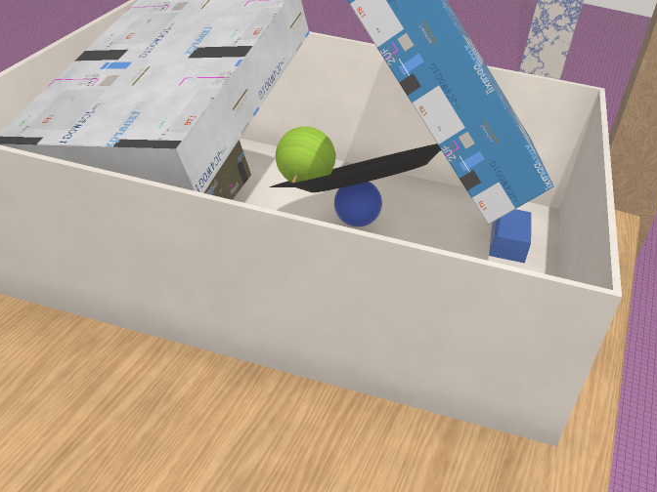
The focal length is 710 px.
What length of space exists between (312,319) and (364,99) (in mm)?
399

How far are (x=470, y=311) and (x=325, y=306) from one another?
4.75 inches

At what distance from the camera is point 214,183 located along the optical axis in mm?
791

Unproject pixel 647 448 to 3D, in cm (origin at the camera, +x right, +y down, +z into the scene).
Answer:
(79.4, 50.5, 175.5)

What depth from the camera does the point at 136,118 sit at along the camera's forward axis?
2.039 ft

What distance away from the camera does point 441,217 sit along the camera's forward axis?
2.880ft

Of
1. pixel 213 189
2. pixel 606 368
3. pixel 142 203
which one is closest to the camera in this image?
pixel 142 203

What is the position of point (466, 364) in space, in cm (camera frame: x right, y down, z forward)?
(11.4, 9.8, 58.5)

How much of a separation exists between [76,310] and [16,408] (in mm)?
118

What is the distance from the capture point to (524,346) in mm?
558

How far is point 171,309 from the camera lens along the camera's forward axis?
2.125 ft

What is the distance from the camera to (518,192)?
0.54m

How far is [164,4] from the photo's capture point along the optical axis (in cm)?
79.8

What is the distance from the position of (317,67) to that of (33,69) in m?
0.34

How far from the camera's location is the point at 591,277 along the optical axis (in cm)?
60.1

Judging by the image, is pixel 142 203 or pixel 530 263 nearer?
pixel 142 203

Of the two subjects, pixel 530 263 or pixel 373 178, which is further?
pixel 530 263
